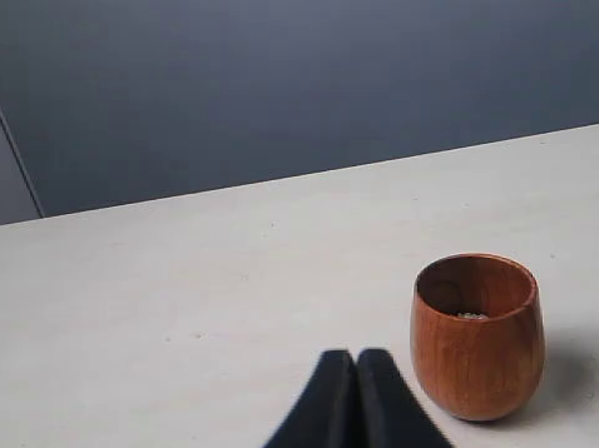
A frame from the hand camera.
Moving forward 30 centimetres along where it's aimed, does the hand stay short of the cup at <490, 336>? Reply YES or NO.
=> NO
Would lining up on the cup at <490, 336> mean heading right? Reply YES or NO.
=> YES
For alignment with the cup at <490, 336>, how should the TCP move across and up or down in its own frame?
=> 7.1 centimetres right; 8.9 centimetres down
